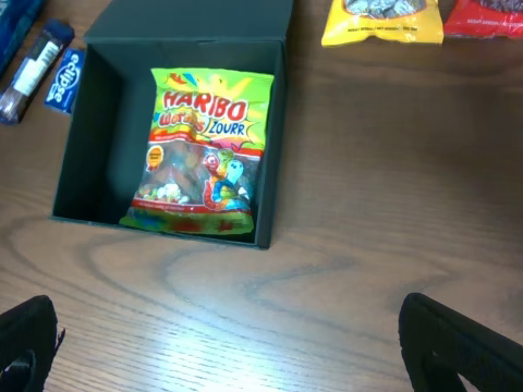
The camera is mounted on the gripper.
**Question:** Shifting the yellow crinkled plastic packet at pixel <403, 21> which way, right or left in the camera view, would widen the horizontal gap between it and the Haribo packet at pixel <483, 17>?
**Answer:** left

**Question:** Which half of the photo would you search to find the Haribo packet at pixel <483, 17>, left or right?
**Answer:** right

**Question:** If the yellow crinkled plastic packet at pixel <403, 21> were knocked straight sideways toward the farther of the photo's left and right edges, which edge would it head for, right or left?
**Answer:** left

